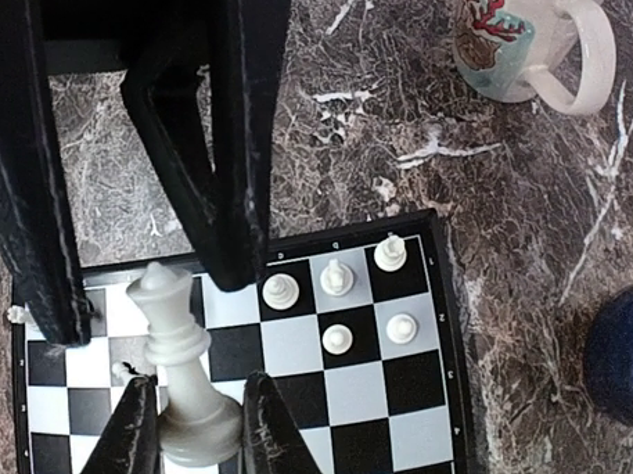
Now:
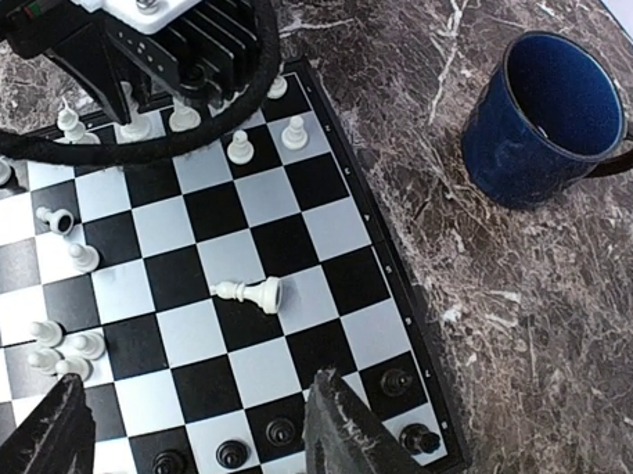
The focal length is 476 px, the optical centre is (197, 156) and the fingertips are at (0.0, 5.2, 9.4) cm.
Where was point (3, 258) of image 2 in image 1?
[78, 400]
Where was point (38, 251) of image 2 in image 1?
[111, 404]
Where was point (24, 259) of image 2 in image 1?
[98, 408]
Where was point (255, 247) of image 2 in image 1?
[331, 447]
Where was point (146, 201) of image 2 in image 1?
[226, 377]
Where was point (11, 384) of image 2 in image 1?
out of view
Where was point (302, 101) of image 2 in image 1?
[420, 278]
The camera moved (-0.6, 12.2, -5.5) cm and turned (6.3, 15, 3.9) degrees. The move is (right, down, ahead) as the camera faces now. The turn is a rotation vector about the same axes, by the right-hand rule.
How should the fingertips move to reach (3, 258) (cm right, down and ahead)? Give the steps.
Same point in image 1: (78, 400)
Lens distortion: too large to triangulate
Depth by eye ≈ 27.3 cm
Right of the camera ≈ -12.0 cm
Down from the camera ≈ 6.3 cm
Offset = (right, down, depth) - fingertips = (-12.0, 6.3, 27.3) - (0.0, 5.2, 9.4) = (-12.0, 1.1, 17.9) cm
Between the fingers? no
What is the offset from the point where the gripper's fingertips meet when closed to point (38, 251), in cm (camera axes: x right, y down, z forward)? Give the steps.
Same point in image 1: (111, 404)
Lens distortion: too large to triangulate
Depth by eye ≈ 27.3 cm
Right of the camera ≈ -9.7 cm
Down from the camera ≈ 5.7 cm
Offset = (right, down, depth) - fingertips = (-9.7, 5.7, 27.3) - (0.0, 5.2, 9.4) = (-9.7, 0.5, 17.9) cm
Between the fingers? no
